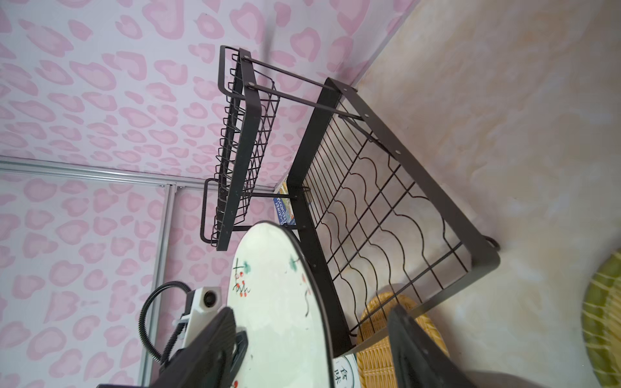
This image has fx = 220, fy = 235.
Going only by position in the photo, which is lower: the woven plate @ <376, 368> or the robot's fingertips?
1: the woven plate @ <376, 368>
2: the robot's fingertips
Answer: 1
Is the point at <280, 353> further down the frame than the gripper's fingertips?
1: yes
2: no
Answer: 1
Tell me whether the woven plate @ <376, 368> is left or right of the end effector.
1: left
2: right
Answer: 2
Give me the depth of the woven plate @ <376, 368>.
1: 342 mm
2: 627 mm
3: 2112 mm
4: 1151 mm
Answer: 1
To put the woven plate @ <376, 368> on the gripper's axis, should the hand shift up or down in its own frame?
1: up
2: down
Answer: 2
